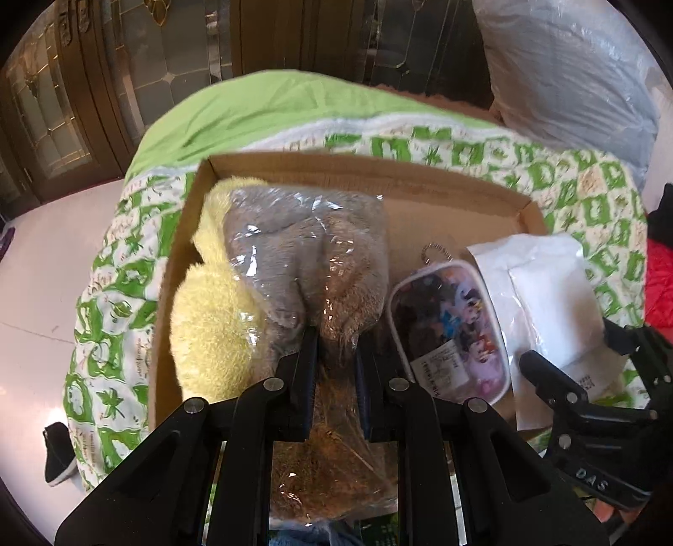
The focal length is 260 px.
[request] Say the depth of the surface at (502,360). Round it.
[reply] Approx. 13 cm.
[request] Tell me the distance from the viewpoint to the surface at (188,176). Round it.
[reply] Approx. 22 cm.
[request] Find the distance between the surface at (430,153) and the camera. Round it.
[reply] Approx. 24 cm.
